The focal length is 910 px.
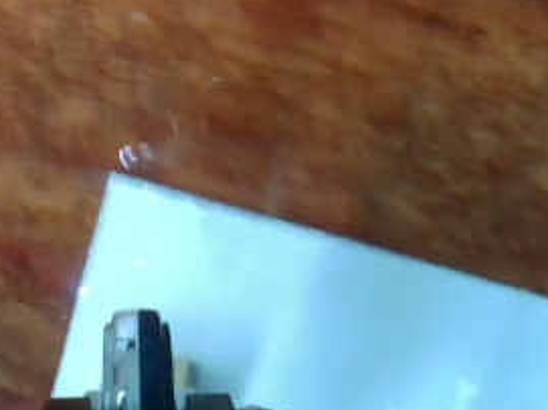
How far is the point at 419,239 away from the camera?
328 millimetres

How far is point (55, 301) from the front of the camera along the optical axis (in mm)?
342

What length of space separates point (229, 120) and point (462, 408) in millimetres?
142

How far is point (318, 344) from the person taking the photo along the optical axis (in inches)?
13.67

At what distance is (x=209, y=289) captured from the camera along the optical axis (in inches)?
13.32

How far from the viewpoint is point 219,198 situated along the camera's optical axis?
0.322 m

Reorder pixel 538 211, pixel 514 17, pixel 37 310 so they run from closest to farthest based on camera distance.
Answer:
pixel 514 17, pixel 538 211, pixel 37 310

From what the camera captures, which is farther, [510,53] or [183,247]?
[183,247]

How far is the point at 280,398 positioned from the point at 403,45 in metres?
0.145

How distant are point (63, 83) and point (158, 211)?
5.7 centimetres

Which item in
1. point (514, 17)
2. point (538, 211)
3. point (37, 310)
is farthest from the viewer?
point (37, 310)

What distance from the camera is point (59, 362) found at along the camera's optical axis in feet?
1.162

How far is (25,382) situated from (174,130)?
0.413ft

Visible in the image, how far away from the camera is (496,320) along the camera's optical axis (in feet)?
1.118

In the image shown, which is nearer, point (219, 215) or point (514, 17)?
point (514, 17)

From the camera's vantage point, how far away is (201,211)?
0.324 m

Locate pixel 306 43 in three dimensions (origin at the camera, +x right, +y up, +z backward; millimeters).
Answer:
(10, 52, -297)

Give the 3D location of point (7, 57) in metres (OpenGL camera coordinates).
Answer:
(-0.090, 0.050, -0.300)

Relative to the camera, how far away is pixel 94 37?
29.7cm

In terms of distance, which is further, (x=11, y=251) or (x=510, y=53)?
(x=11, y=251)

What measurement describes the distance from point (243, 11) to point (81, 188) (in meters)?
0.087

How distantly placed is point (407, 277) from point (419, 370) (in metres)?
0.039

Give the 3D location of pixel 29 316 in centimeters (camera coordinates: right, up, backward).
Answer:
(-9.4, -4.3, -34.5)
